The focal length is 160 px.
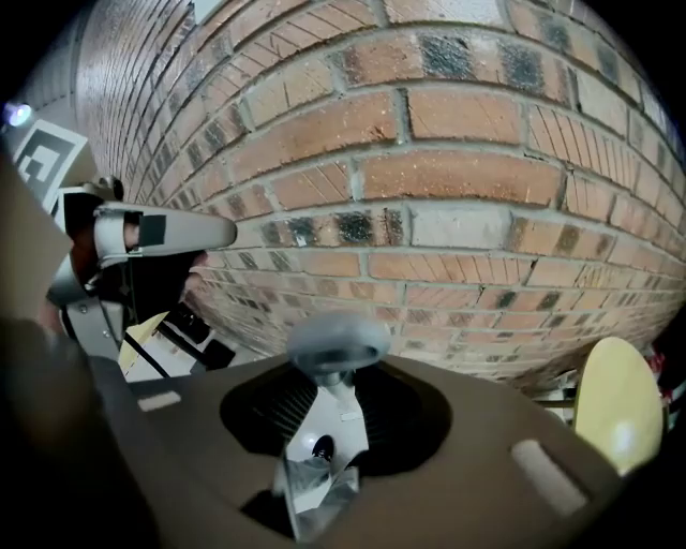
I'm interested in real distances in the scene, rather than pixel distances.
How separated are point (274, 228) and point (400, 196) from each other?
7.68 inches

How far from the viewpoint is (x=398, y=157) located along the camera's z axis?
13.7 cm

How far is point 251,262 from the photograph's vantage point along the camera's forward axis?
0.335 meters

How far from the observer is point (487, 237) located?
0.504 ft

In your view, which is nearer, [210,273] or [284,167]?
[284,167]

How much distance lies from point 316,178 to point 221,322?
3.895 feet

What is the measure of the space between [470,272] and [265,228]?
12.77 inches

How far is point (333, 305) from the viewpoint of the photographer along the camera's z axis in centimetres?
33.9

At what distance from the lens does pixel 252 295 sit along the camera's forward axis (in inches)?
17.56

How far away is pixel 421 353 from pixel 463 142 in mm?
437

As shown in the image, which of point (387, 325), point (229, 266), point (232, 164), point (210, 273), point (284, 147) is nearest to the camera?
point (284, 147)

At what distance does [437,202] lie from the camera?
15.2 cm

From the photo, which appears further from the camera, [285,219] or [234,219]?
[234,219]

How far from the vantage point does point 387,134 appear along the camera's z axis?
126mm

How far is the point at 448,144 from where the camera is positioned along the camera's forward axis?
0.112m

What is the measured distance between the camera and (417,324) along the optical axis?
0.298 m

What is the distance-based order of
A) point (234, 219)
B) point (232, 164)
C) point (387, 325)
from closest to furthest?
point (232, 164), point (234, 219), point (387, 325)

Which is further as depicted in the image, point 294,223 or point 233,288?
point 233,288

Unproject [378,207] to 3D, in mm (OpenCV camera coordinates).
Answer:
(43, -76, 179)

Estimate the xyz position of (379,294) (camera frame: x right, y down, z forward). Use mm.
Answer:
(65, 38, 274)

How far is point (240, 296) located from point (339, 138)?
21.05 inches

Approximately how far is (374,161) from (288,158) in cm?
10.3

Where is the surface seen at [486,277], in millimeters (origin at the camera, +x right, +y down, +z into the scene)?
(203, 7, 185)
